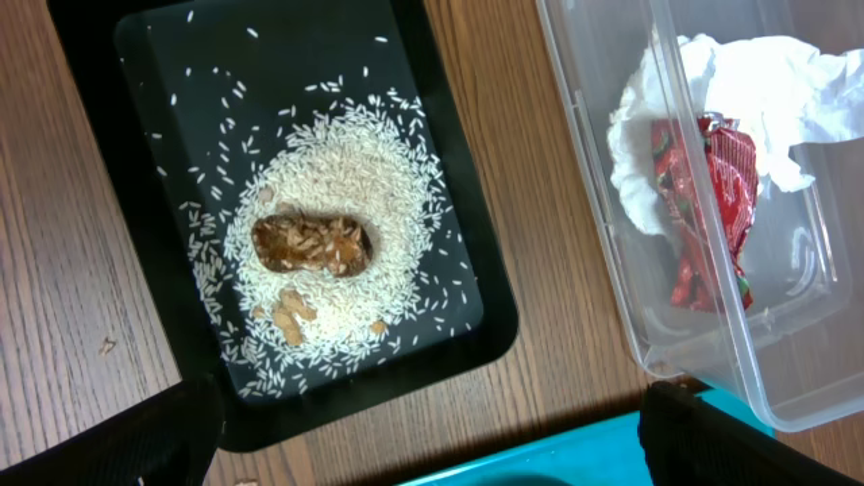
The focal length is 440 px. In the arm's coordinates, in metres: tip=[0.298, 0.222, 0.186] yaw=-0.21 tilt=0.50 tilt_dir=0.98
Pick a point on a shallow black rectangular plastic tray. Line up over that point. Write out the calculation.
Shallow black rectangular plastic tray: pixel (265, 420)
Going straight down, the gripper lands at: (372, 298)
Gap right in the image ≈ -0.064 m
Gap up in the image ≈ -0.074 m
Image right, in the arm's axes = (cos(yaw), sin(yaw)) = (cos(-0.21), sin(-0.21)) = (0.978, -0.208)
Image up, in the arm's axes = (-sin(yaw), cos(yaw)) = (0.208, 0.978)
Move = gap right · image right + gap up · image up = -0.064 · (0.978, -0.208) + (-0.074) · (0.208, 0.978) = (-0.078, -0.059) m
New position = tip + move = (0.298, 0.222) + (-0.078, -0.059) = (0.220, 0.163) m
Distance to move = √((-0.078)² + (-0.059)²) = 0.098 m
Lined up before the move (within 0.02 m)? 0.098 ≥ 0.02, so no
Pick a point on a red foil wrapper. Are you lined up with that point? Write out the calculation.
Red foil wrapper: pixel (731, 149)
Going straight down, the gripper lands at: (372, 298)
Gap right in the image ≈ 0.209 m
Gap up in the image ≈ 0.094 m
Image right, in the arm's axes = (cos(yaw), sin(yaw)) = (cos(-0.21), sin(-0.21)) = (0.978, -0.208)
Image up, in the arm's axes = (-sin(yaw), cos(yaw)) = (0.208, 0.978)
Move = gap right · image right + gap up · image up = 0.209 · (0.978, -0.208) + 0.094 · (0.208, 0.978) = (0.224, 0.048) m
New position = tip + move = (0.298, 0.222) + (0.224, 0.048) = (0.522, 0.270) m
Distance to move = √(0.224² + 0.048²) = 0.229 m
Lined up (within 0.02 m)? 0.229 ≥ 0.02, so no
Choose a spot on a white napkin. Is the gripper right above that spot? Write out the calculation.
White napkin: pixel (763, 80)
Going straight down, the gripper lands at: (372, 298)
Gap right in the image ≈ 0.261 m
Gap up in the image ≈ 0.149 m
Image right, in the arm's axes = (cos(yaw), sin(yaw)) = (cos(-0.21), sin(-0.21)) = (0.978, -0.208)
Image up, in the arm's axes = (-sin(yaw), cos(yaw)) = (0.208, 0.978)
Move = gap right · image right + gap up · image up = 0.261 · (0.978, -0.208) + 0.149 · (0.208, 0.978) = (0.286, 0.091) m
New position = tip + move = (0.298, 0.222) + (0.286, 0.091) = (0.584, 0.313) m
Distance to move = √(0.286² + 0.091²) = 0.300 m
Lined up (within 0.02 m)? 0.300 ≥ 0.02, so no
